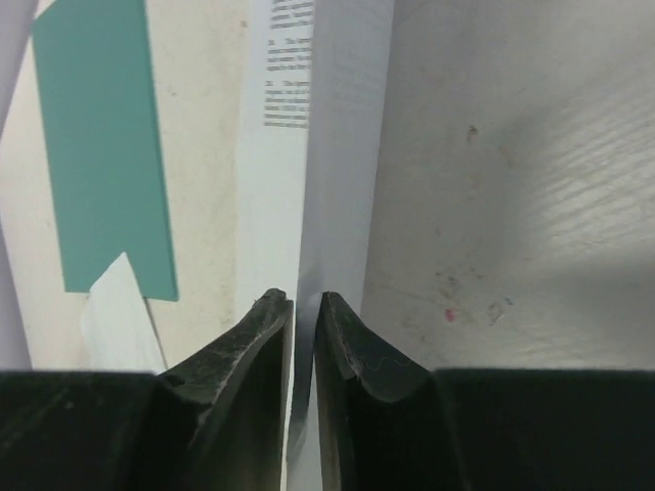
**Work out how far the spot at (x=3, y=177) is from the camera's viewpoint. [metres]**
0.764

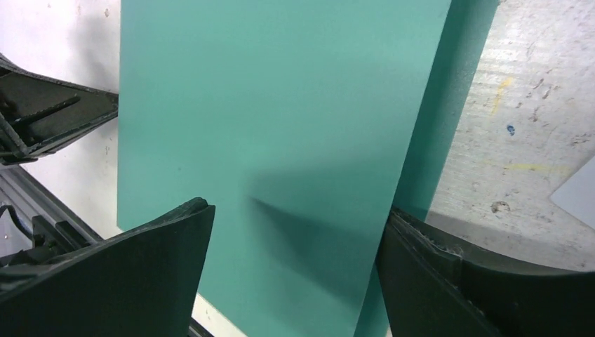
**Work out how far the spot at (x=274, y=159) is from the camera's viewpoint. [metres]**
0.161

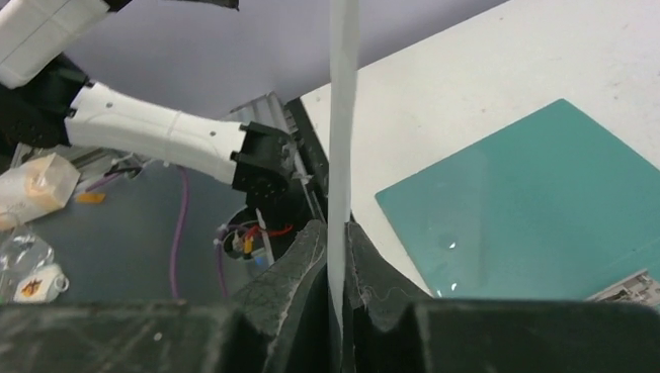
**Work out how far the spot at (x=172, y=216) is from the camera's viewpoint. [metres]**
0.713

